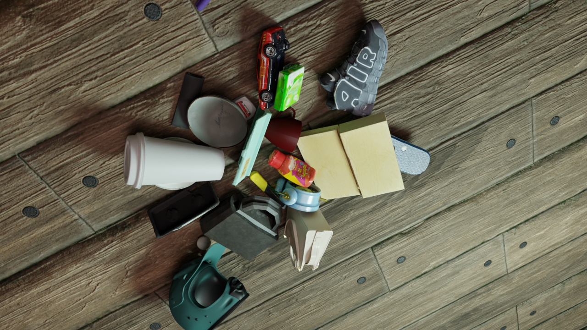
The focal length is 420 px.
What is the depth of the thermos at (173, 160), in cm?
101.8
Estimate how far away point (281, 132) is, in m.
1.05
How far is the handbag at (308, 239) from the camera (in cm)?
123.8
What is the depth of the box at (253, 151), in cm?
105.9
